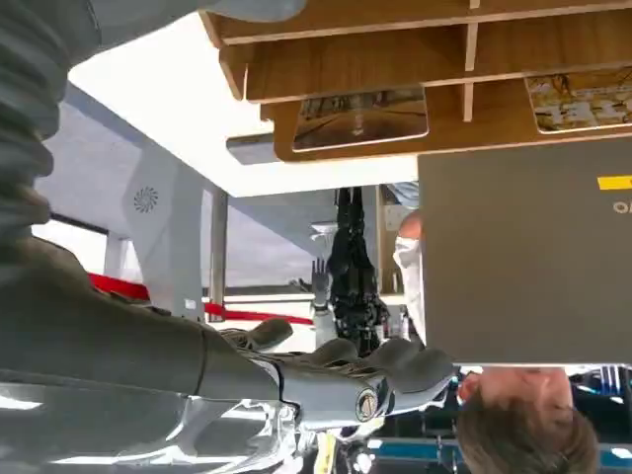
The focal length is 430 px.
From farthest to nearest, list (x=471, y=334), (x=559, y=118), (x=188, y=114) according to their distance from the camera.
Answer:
1. (x=188, y=114)
2. (x=471, y=334)
3. (x=559, y=118)

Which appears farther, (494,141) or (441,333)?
(441,333)

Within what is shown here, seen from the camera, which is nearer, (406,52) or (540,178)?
(406,52)

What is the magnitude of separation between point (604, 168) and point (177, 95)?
0.383 m

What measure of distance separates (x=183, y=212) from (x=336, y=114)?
52.53 inches

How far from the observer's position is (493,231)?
327 millimetres

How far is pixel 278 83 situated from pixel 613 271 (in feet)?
0.873

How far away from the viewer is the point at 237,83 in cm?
19.3

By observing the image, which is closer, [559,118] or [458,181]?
[559,118]

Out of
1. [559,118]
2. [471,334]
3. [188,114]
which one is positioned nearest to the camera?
[559,118]

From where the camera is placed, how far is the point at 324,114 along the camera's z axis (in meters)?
0.184

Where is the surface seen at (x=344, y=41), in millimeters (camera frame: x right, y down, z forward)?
(13, -88, 192)

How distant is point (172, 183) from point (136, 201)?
0.577 feet

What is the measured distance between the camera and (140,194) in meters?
1.505

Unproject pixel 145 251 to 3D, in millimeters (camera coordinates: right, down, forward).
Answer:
(-558, 47, 1438)

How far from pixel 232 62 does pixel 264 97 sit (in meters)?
0.019

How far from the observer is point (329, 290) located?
2048mm

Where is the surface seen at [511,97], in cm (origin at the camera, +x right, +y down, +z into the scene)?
(9.3, -6.7, 19.8)

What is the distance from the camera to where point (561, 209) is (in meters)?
0.322

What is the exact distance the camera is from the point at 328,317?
6.451ft

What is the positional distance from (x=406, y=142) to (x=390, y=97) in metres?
0.029

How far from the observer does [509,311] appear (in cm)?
29.6

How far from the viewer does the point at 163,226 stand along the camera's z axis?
55.66 inches
